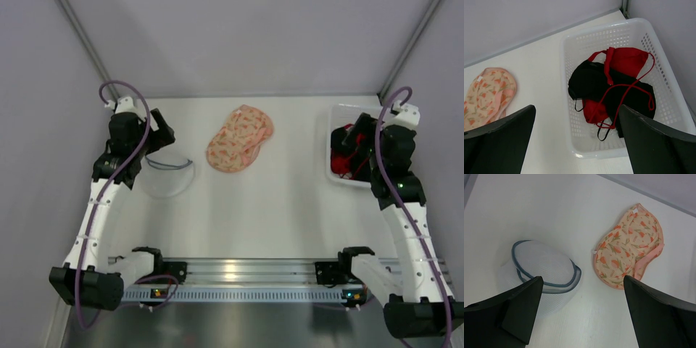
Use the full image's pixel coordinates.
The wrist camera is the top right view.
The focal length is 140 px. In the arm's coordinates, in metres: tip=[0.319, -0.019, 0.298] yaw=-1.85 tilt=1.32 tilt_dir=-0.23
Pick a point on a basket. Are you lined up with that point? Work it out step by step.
Basket: pixel (667, 65)
Going straight down, the gripper lands at: (598, 137)
Offset right in the image ≈ 0.180 m
Offset up in the image ≈ 0.146 m
Image right, in the arm's axes = (cos(yaw), sin(yaw)) = (cos(-1.85), sin(-1.85)) = (-0.276, -0.961)
Image up, in the arm's axes = (-sin(yaw), cos(yaw)) = (0.961, -0.276)
Move = offset right * image right + offset up * image up = 0.180 * (-0.276, -0.961) + 0.146 * (0.961, -0.276) = (0.091, -0.213) m
Goal = tip + move = (0.319, -0.019) + (0.091, -0.213) = (0.410, -0.232) m
Length of the move = sqrt(0.091^2 + (-0.213)^2) = 0.232 m
Lined up (within 0.02 m)? 0.232 >= 0.02, so no
